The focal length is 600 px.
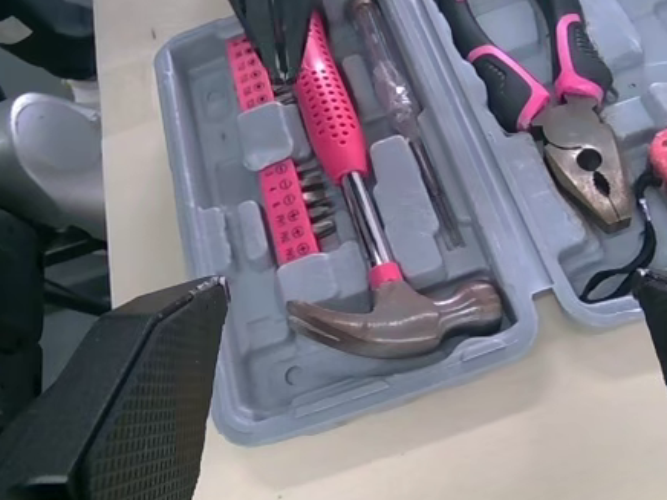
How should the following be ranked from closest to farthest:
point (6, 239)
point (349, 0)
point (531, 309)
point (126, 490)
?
point (126, 490)
point (531, 309)
point (349, 0)
point (6, 239)

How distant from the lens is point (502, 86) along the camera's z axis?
0.236m

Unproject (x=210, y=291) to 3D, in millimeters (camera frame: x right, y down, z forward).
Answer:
(-19, 6, 94)

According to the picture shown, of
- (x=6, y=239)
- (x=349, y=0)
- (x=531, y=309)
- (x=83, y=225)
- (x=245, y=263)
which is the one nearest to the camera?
(x=531, y=309)

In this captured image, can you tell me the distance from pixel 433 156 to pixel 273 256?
0.244ft

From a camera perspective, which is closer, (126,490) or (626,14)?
(126,490)

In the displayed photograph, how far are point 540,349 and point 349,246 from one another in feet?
0.265

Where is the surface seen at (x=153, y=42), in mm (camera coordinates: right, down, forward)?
(-102, -118, 346)

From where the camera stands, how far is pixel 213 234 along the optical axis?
24.4 centimetres

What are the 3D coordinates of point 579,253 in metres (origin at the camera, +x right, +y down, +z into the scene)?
(0.089, 0.001, 0.213)

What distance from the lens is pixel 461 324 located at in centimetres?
20.6

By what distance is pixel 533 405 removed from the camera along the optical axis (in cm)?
21.4

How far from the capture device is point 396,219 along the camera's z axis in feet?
0.746

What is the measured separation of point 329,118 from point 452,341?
0.105 metres

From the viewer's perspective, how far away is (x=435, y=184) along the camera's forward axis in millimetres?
232

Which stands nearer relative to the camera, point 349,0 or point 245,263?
point 245,263

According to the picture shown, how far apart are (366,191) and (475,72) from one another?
0.069 m

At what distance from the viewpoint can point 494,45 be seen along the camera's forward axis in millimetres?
247

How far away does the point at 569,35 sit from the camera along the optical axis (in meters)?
0.237

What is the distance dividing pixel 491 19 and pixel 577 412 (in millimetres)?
173

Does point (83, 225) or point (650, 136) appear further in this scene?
point (83, 225)

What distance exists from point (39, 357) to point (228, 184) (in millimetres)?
173

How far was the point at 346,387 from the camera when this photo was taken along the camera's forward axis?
0.693 feet
